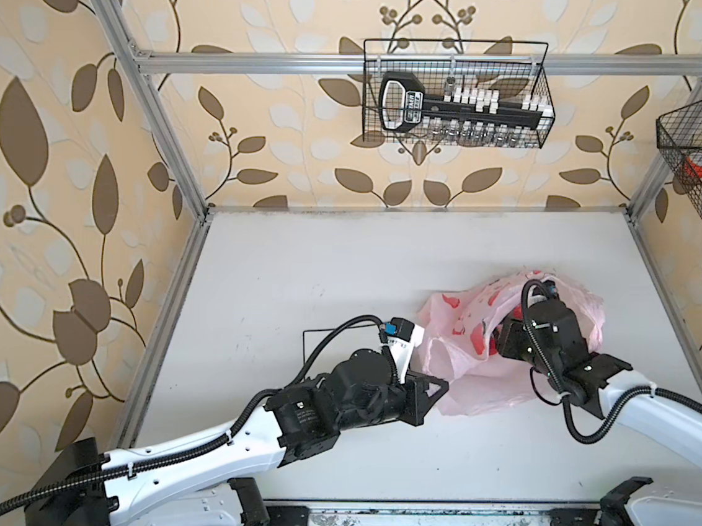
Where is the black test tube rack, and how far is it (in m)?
(461, 114), 0.866 m
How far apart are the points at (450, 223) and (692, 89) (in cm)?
62.0
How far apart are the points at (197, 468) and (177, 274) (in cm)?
79.0
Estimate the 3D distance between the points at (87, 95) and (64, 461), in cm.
68.0
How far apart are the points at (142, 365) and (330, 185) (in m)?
0.61
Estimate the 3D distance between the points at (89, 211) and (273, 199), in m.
0.48
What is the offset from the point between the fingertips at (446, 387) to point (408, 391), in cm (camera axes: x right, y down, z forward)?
-6.4, -1.8, -8.4
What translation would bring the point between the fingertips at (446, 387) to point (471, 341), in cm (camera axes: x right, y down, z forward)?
5.9, -5.3, 10.9
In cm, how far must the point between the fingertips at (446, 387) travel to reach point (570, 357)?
19.2
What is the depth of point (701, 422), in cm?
49.6
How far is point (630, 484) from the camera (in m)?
0.68
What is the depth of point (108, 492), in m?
0.43
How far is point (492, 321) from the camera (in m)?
0.79
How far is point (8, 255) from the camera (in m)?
0.66
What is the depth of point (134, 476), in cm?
44.3
